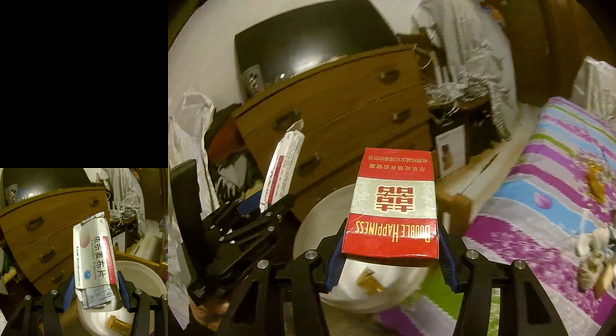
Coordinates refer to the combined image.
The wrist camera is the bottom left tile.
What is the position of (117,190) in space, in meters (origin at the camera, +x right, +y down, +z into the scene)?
(0.442, -0.897, 1.068)

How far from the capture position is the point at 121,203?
1.102m

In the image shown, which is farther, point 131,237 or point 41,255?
point 131,237

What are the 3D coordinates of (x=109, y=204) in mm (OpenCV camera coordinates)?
(358, -689, 1194)

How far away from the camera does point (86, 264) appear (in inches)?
4.32

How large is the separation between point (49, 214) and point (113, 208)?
38.49 inches

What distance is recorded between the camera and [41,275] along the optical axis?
495mm

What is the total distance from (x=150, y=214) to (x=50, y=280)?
273.6cm

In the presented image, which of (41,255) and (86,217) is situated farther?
(86,217)

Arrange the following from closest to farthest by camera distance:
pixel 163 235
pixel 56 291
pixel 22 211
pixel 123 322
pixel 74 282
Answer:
pixel 56 291, pixel 74 282, pixel 123 322, pixel 22 211, pixel 163 235

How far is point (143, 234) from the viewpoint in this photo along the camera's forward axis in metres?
1.291

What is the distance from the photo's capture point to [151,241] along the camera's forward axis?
4.045 feet

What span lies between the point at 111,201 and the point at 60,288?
4.711ft

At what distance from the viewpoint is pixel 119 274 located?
0.100m

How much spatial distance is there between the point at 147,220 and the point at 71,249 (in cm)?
244.7

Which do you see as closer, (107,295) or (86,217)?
(107,295)

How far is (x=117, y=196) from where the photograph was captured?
1.111 meters

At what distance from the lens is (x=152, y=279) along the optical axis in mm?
216

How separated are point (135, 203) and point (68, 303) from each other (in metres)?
1.433

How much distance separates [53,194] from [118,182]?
112.1 cm

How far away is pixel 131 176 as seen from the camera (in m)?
0.933

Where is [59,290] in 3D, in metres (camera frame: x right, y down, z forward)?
(-0.024, 0.037, 0.083)

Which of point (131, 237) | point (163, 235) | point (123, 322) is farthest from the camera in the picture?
point (131, 237)
